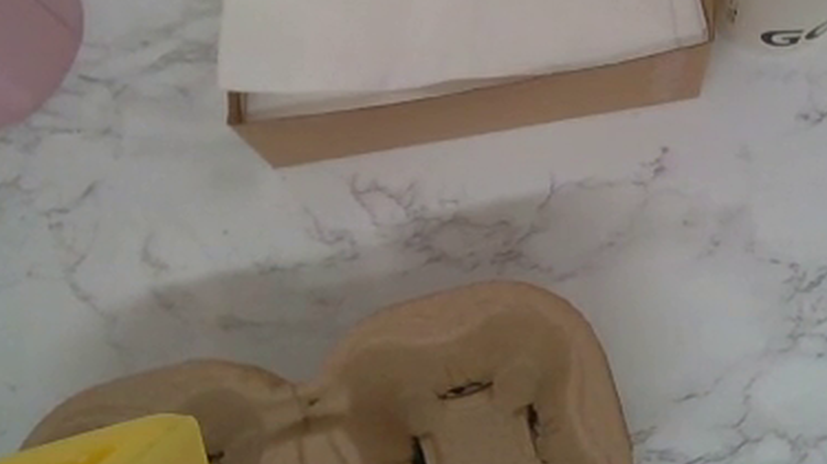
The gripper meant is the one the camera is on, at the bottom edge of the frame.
Q1. Figure out whether the spare carrier at [451, 454] lies left or right of the hand.
A: right
B: left
A1. B

Q2. How far is it, along the gripper's heading, from the fingertips to the spare carrier at [451, 454]?
A: 17.3 centimeters
B: 10.3 centimeters
A2. A

